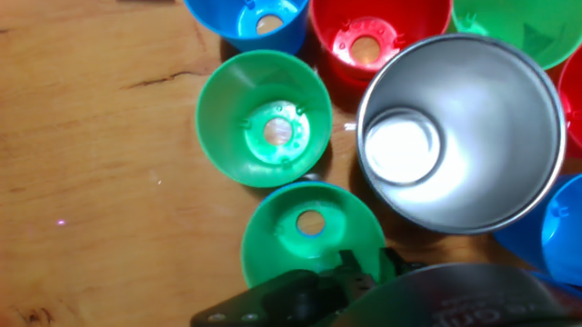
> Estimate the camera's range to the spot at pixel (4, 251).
32.7cm.
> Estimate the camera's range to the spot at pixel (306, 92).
27.6cm.
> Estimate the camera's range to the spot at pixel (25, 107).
32.6cm.
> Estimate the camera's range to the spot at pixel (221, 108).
26.3cm.
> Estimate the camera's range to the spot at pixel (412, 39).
29.5cm.
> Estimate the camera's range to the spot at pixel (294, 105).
31.4cm.
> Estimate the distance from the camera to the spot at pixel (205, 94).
23.5cm.
